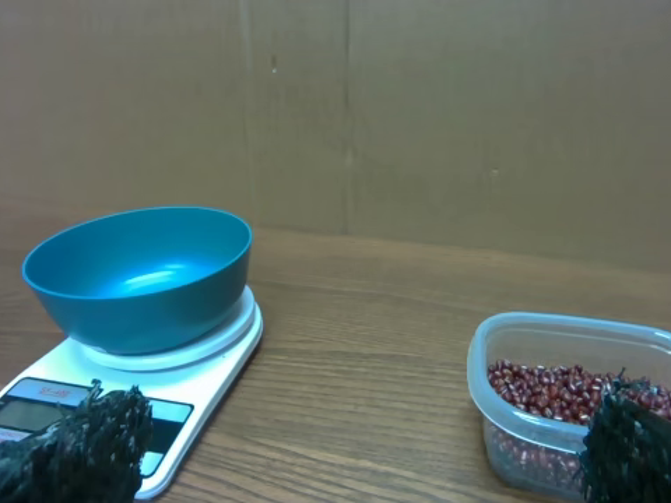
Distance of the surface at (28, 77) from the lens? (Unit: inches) 27.8
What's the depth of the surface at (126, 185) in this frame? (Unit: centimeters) 73.2
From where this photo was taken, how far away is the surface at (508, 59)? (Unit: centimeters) 50.0
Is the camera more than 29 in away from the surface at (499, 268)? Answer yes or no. No
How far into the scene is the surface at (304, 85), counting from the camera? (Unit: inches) 23.0
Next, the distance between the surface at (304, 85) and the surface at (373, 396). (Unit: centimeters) 40.3
